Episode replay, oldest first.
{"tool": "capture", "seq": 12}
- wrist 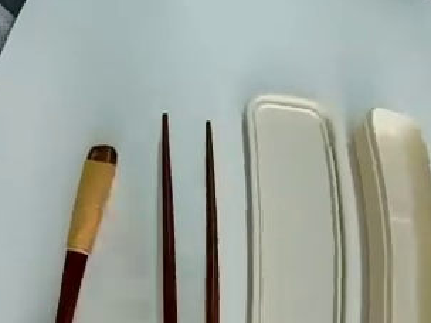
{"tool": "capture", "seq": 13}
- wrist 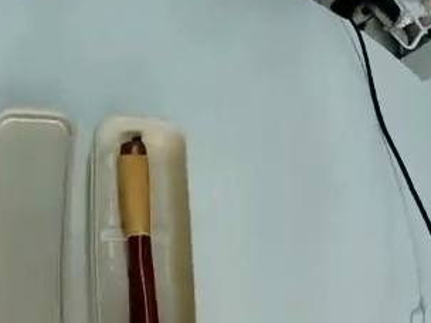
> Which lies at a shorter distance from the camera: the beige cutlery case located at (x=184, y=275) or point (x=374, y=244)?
The beige cutlery case located at (x=184, y=275)
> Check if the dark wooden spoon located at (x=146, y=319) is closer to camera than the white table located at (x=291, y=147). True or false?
True
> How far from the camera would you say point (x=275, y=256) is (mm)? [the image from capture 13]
198 mm
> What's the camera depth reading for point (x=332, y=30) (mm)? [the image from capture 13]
396 mm
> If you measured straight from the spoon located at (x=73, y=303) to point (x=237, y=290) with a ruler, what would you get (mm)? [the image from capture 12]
81 mm
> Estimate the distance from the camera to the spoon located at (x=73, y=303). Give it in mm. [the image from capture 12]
117 mm
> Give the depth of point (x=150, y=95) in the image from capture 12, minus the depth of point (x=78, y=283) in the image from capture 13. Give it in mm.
36 mm
